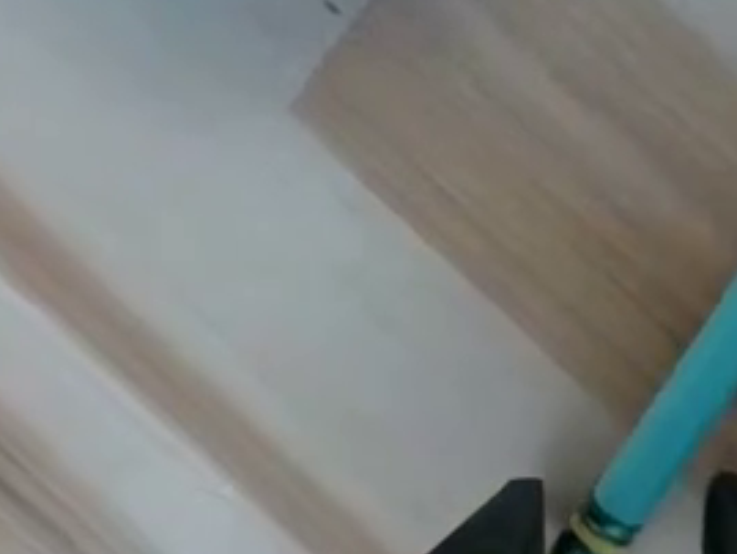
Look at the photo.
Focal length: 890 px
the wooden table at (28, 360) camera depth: 0.125 m
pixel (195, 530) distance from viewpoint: 0.121 m
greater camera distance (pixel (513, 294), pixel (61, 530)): pixel (61, 530)
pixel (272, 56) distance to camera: 0.109 m
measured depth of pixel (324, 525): 0.115 m
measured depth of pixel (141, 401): 0.121 m
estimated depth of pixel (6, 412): 0.127 m
